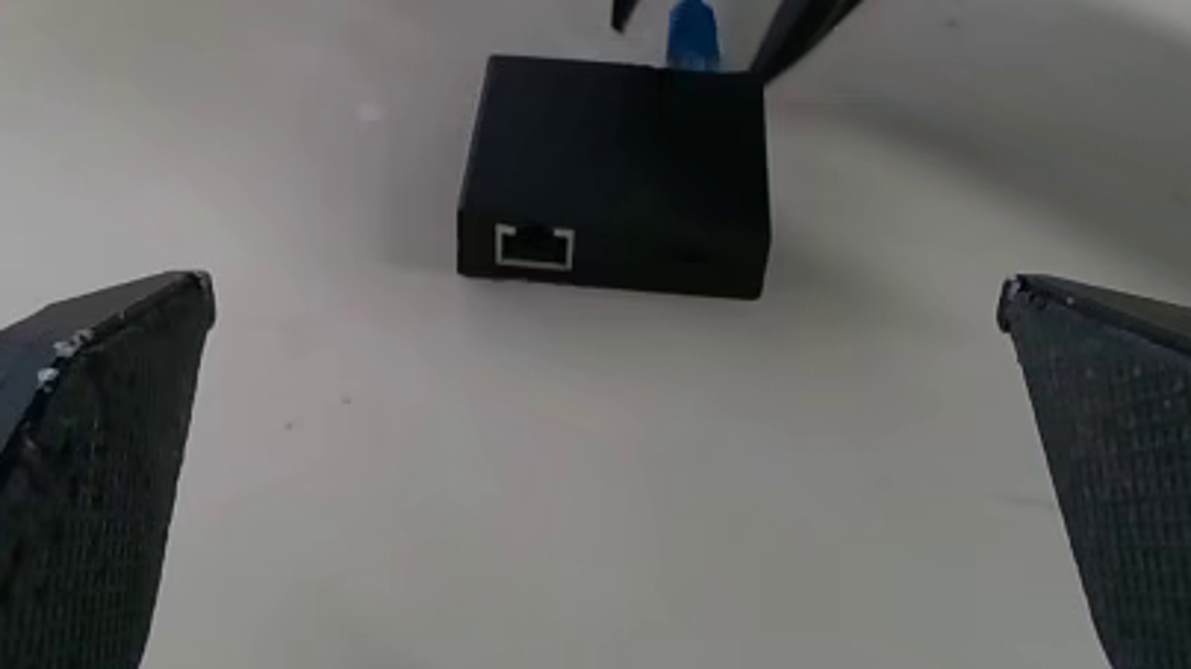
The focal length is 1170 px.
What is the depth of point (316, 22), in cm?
24.1
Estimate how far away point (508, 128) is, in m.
0.20
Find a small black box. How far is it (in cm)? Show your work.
Position in the image: (611, 172)
Edge pixels: (469, 164), (768, 188)
Size in the image = sqrt((768 - 469)^2 + (188 - 164)^2) = 300 px
Actual size: about 5.0 cm
Distance = focal length * actual size / size in the image = 1170 * 5.0 / 300 = 19.5 cm
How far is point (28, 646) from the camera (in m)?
0.07
